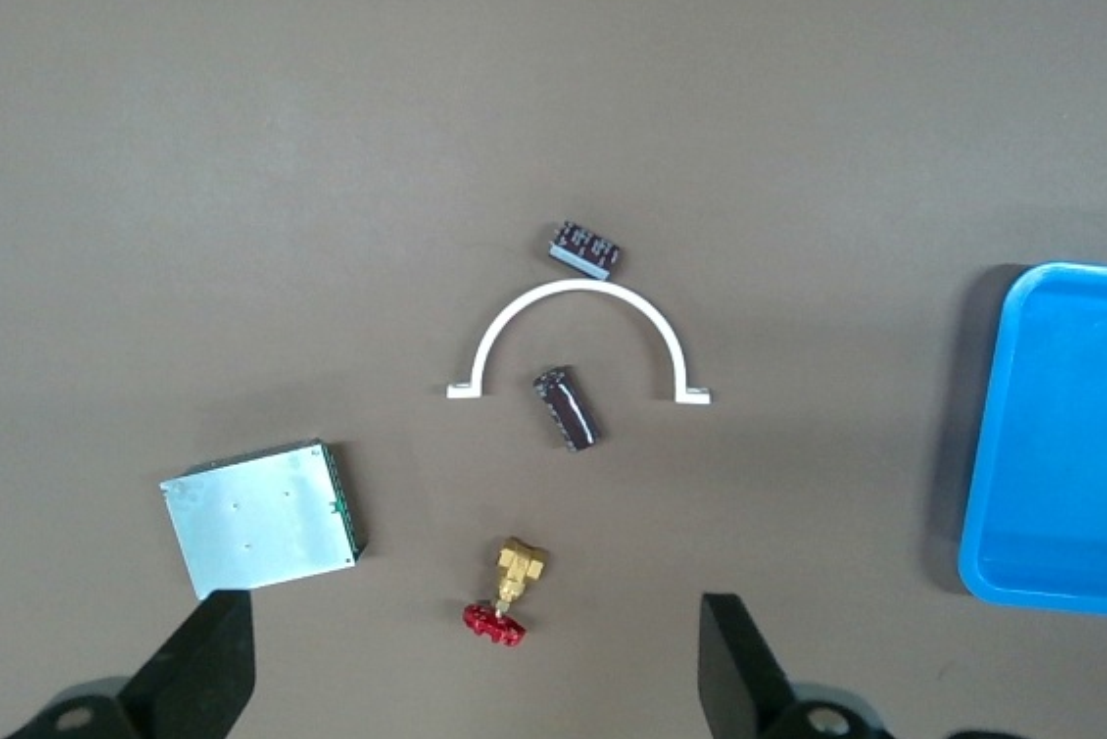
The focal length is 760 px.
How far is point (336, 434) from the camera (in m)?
0.604
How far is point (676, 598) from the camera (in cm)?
61.4
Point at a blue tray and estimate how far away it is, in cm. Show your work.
Location: (1055, 514)
Edges: (1052, 263), (1052, 608)
Apparent span = 608 − 263 = 345 px
Physical span ≈ 26.0 cm
Distance = focal length × physical span ÷ apparent span = 760 × 26.0 ÷ 345 = 57.3 cm
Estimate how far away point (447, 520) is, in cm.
61.1
